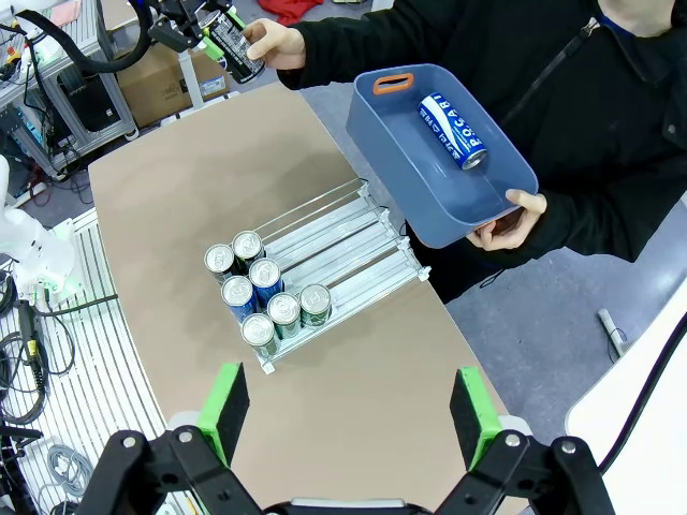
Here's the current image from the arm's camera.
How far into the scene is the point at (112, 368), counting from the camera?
Around 0.790 meters
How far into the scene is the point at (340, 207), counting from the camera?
Around 0.827 meters
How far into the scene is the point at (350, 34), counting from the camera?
Around 0.551 meters
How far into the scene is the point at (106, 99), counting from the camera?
Around 1.664 meters
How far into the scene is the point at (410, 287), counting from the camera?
Around 0.778 meters
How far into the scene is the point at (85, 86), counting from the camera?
Around 1.729 meters
